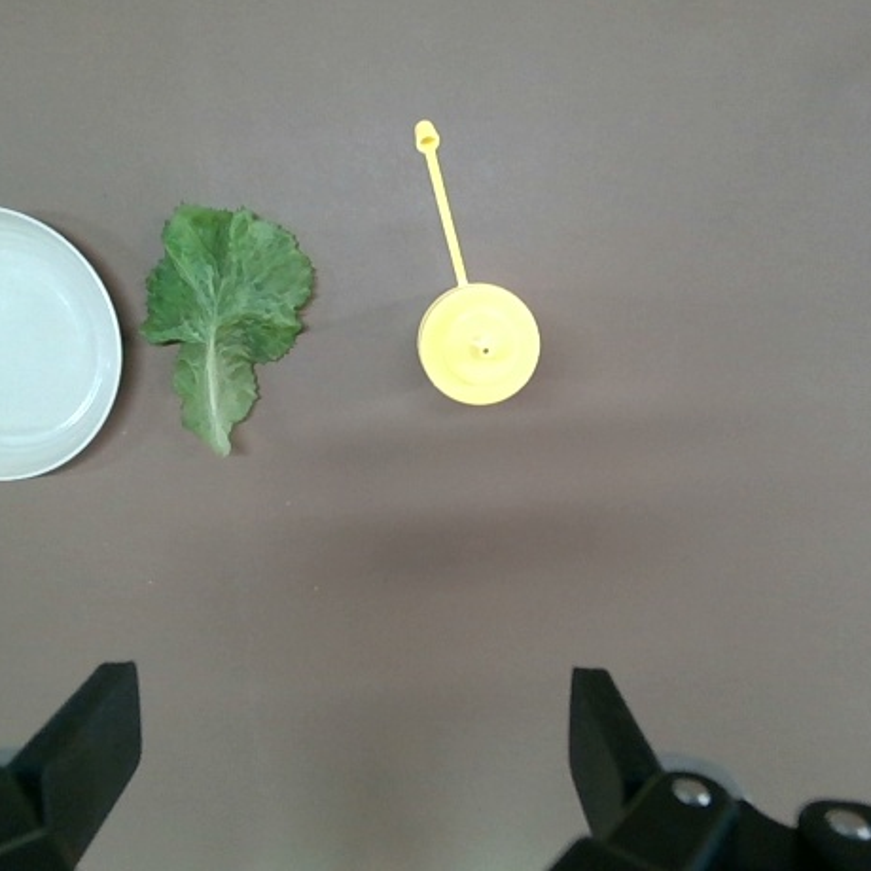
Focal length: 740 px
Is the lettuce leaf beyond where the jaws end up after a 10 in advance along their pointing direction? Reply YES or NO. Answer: YES
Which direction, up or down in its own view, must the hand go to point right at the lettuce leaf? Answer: up
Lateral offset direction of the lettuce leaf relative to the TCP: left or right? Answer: left
